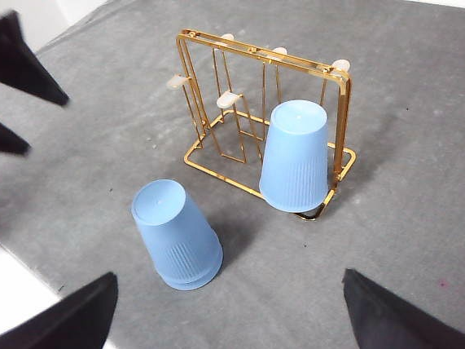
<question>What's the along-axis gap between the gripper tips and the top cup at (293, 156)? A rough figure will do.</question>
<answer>26cm</answer>
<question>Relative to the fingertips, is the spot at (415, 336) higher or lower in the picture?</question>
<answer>Lower</answer>
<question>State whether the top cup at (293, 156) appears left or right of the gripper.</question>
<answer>Right</answer>
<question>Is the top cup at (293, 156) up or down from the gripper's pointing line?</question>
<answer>Down</answer>
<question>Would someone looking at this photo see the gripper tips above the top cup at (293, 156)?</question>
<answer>No</answer>
